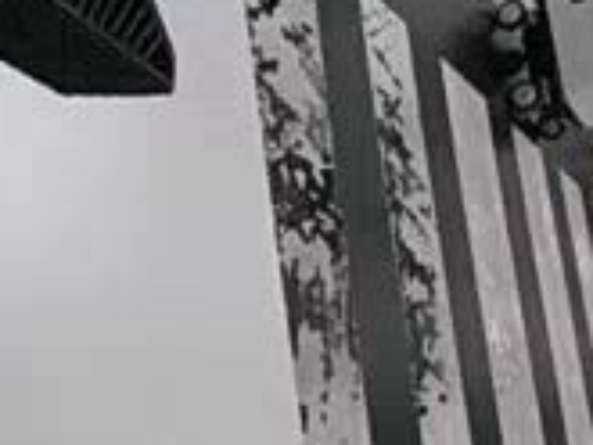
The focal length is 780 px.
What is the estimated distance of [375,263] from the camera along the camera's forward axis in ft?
8.40

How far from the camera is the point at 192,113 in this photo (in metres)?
0.70

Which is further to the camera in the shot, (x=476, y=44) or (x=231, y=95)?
(x=476, y=44)

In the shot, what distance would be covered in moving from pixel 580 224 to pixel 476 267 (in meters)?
2.24

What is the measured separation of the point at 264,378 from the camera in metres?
0.68

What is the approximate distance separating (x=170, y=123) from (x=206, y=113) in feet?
0.18

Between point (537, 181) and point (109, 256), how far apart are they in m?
4.27

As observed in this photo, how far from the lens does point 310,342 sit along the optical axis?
2.12 metres

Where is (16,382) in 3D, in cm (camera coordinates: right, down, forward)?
(-16.0, 9.5, 49.4)

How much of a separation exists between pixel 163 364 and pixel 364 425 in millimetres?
1740

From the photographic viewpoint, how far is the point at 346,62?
2.76 metres

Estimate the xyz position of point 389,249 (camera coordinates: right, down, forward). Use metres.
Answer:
(0.323, 0.092, 2.669)

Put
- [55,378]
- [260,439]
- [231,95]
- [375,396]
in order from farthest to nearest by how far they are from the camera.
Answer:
[375,396] → [231,95] → [260,439] → [55,378]

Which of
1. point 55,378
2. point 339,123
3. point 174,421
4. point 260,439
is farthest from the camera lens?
point 339,123

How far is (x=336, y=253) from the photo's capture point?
2.36 m

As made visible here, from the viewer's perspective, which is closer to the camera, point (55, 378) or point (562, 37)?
point (55, 378)

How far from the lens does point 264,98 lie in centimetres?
226.0

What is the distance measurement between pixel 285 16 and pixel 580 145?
13.338ft

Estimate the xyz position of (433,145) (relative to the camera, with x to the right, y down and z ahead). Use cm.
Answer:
(57.2, -32.2, 324.3)

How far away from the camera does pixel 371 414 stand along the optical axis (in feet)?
7.48

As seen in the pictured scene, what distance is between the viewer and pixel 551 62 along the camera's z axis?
4.39m

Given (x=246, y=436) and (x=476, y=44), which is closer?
(x=246, y=436)

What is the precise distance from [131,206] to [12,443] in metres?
0.20
